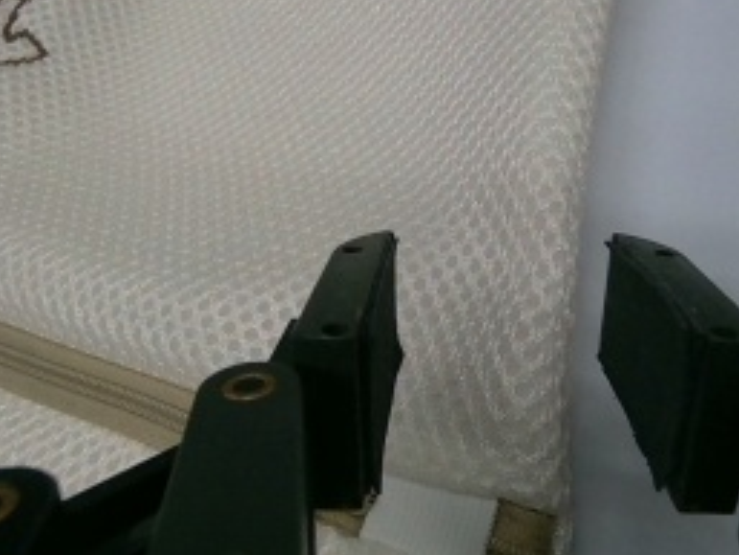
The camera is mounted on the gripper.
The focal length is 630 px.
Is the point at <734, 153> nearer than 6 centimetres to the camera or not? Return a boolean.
False
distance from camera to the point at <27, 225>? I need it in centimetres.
18.6 centimetres.
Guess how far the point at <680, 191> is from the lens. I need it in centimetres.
15.3 centimetres.
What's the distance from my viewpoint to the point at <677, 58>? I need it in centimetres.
16.8 centimetres.
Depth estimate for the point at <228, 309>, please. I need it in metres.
0.149 metres.
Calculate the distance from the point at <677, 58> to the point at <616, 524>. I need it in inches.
5.0 inches.
